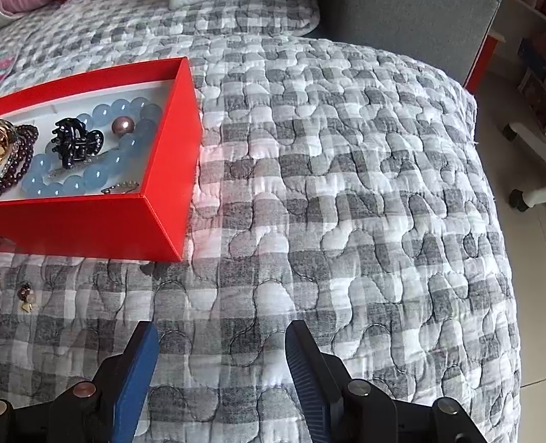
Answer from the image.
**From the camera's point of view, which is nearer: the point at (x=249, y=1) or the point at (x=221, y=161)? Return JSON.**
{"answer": "point at (x=221, y=161)"}

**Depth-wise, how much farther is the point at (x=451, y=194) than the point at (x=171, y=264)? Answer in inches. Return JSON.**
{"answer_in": 1.2}

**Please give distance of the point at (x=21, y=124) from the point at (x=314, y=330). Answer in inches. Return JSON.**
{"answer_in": 8.6}

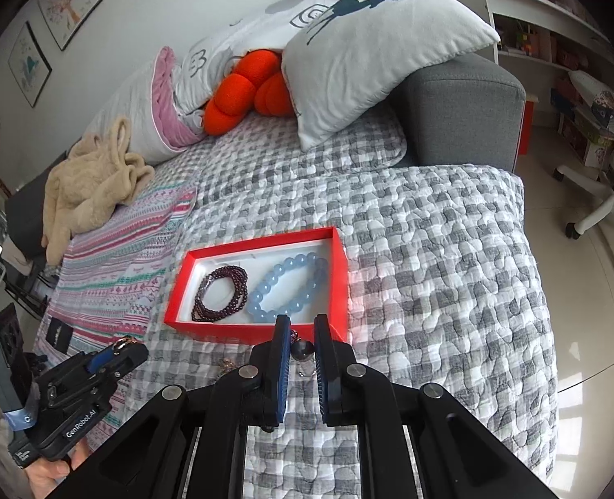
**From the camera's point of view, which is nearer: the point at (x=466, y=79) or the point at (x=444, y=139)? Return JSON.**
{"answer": "point at (x=466, y=79)"}

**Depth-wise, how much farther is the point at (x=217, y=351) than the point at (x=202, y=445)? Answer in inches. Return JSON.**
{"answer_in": 8.2}

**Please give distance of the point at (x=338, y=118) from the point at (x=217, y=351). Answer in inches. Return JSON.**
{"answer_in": 15.4}

